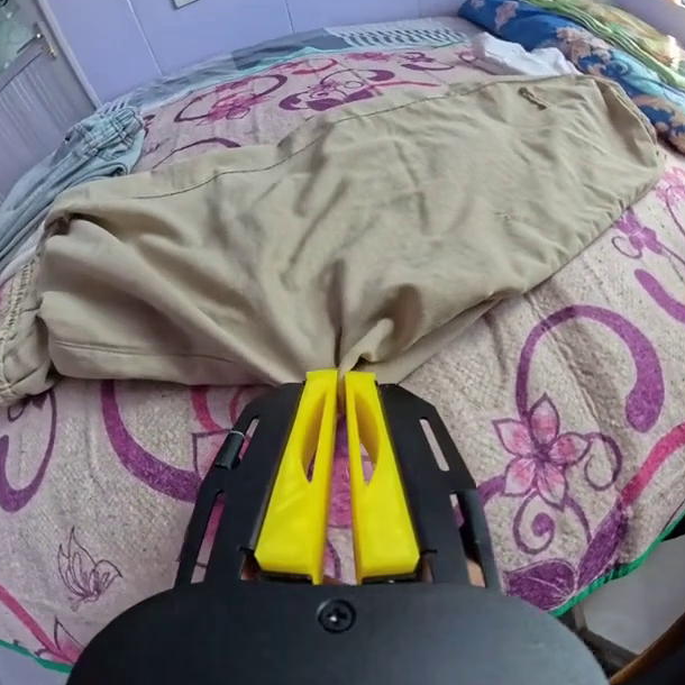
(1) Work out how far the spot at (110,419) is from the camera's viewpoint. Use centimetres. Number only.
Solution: 31.6
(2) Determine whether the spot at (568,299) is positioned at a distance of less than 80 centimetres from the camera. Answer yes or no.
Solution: Yes.
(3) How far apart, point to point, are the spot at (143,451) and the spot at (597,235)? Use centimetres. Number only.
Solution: 70.7
